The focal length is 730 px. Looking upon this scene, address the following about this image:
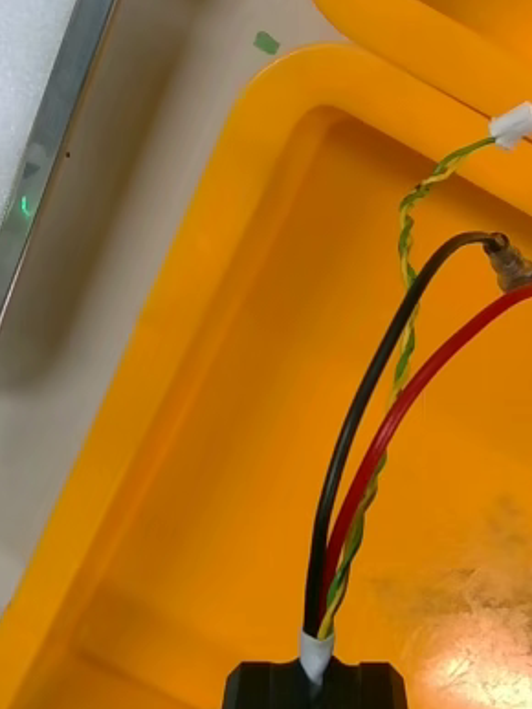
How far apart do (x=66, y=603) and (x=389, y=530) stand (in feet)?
0.404

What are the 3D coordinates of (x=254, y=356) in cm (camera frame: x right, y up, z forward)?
(-0.4, -0.1, 27.4)

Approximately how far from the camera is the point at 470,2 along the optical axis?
0.218 metres

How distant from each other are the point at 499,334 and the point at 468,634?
0.132 metres

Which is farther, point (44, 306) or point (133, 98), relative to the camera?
point (44, 306)

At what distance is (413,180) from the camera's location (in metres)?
0.241

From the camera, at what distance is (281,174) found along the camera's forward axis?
192mm

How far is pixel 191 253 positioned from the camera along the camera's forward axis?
19.7 centimetres

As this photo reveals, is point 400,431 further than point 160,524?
No

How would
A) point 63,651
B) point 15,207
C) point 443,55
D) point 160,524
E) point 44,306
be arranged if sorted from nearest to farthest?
point 443,55, point 15,207, point 44,306, point 160,524, point 63,651

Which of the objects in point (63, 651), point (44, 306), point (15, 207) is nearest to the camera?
point (15, 207)

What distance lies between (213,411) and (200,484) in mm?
34

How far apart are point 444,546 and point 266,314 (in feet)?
0.386

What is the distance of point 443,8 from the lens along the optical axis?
220mm

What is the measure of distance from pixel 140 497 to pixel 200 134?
147mm

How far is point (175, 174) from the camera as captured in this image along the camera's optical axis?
0.259 m

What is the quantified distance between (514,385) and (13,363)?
0.195m

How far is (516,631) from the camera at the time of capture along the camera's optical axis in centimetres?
29.4

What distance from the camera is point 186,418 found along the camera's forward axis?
288 millimetres

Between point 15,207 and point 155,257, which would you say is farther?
point 155,257

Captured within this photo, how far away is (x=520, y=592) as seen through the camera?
0.288 meters

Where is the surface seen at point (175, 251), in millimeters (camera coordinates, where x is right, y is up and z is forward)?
(-24, 28, 198)

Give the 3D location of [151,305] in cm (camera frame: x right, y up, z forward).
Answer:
(-3.2, 1.4, 20.5)
